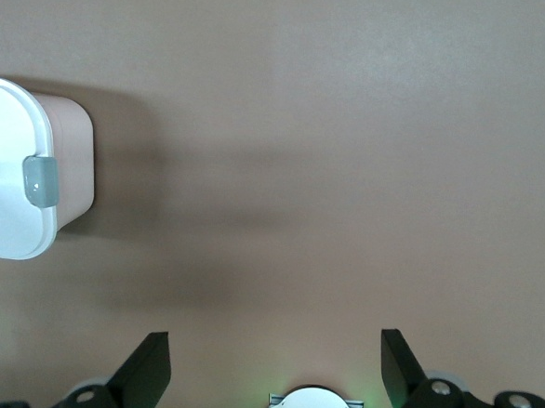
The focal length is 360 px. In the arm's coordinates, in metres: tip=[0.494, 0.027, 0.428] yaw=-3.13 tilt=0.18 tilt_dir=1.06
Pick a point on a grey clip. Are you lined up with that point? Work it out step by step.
Grey clip: at (39, 183)
Spot straight below the gripper: (314, 170)
Offset right in the picture ≈ -0.333 m
Offset up in the picture ≈ 0.013 m (measured in the arm's xy plane; from this camera angle, the point appears below the landing spot)
Picture right, in the arm's axes = (cos(yaw), sin(yaw)) = (cos(-3.13), sin(-3.13)) = (-1.000, -0.012)
Picture up, in the arm's axes = (-sin(yaw), cos(yaw)) = (0.012, -1.000)
Move = offset right · picture right + offset up · picture up = -0.333 · (-1.000, -0.012) + 0.013 · (0.012, -1.000) = (0.333, -0.009) m
New position = tip + move = (0.494, 0.027) + (0.333, -0.009) = (0.827, 0.018) m
Length of the move = √(0.333² + (-0.009)²) = 0.333 m
Lined up (within 0.02 m)? 0.333 ≥ 0.02, so no
